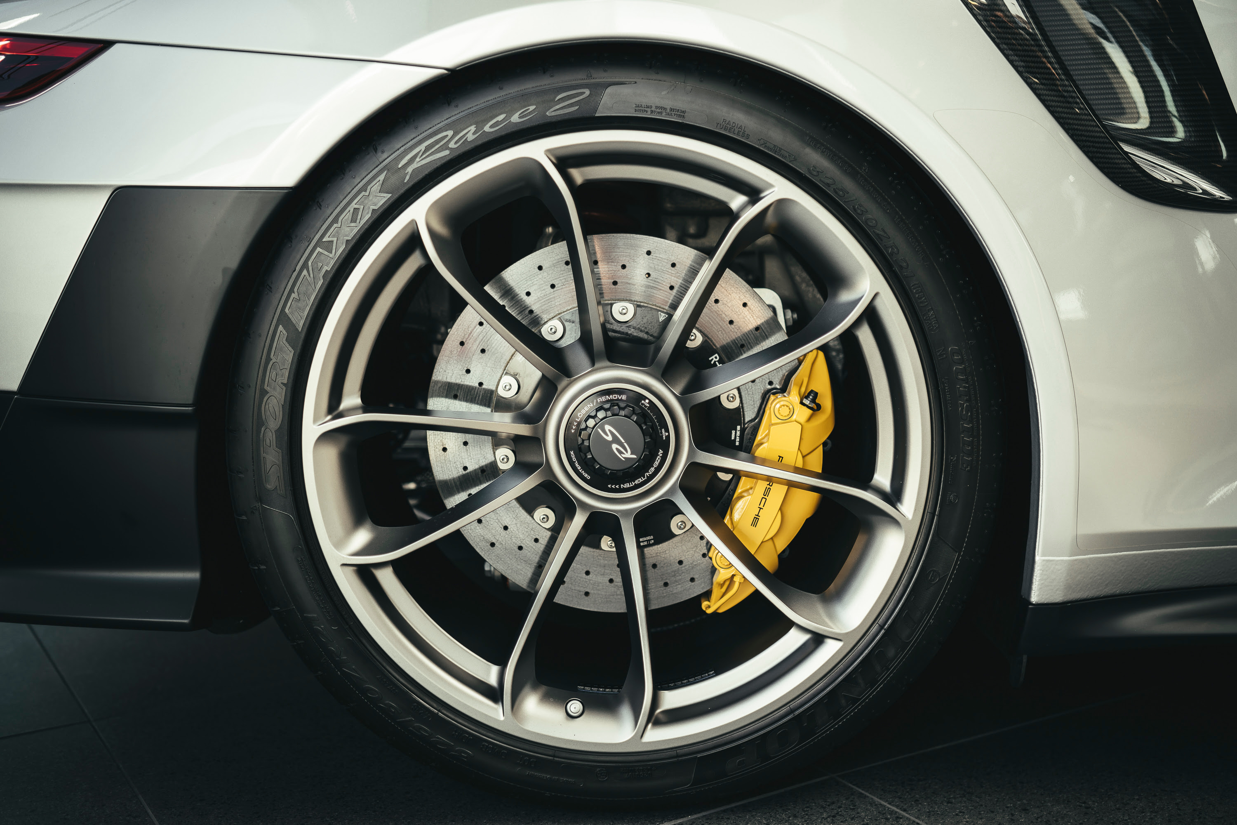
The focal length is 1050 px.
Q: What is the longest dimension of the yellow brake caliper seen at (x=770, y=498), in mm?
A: Approx. 275 millimeters.
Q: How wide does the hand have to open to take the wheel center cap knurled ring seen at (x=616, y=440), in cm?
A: Approx. 10 centimeters.
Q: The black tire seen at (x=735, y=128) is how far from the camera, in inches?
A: Approx. 36 inches.
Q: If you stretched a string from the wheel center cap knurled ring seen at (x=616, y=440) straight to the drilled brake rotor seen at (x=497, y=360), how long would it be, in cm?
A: Approx. 19 centimeters.
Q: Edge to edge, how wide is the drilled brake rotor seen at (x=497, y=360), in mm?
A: Approx. 381 millimeters.
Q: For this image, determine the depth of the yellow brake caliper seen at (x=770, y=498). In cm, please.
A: Approx. 106 centimeters.
